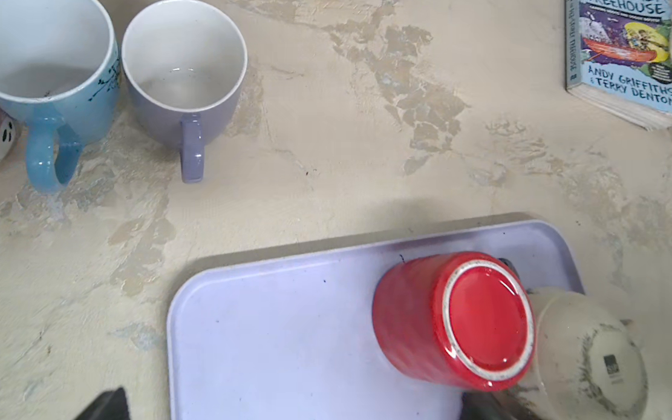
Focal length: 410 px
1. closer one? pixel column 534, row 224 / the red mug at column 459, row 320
red mug at column 459, row 320
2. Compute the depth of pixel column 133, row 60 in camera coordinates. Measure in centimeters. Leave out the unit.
28.1
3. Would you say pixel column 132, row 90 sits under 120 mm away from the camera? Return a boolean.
false
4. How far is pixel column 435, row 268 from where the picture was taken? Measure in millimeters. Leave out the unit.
298
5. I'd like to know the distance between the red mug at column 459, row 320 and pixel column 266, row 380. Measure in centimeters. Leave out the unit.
14.5
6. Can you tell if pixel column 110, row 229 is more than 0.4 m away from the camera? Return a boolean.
false
